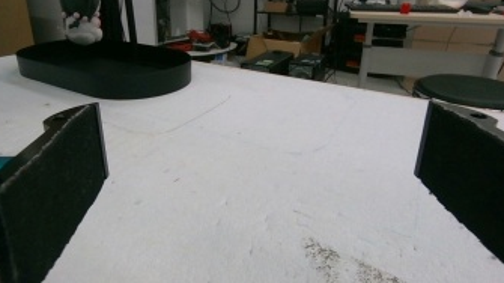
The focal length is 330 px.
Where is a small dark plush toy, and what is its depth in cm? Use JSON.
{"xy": [80, 0], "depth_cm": 52.1}
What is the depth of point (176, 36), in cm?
340.0
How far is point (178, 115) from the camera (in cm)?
34.2
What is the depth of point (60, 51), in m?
0.574
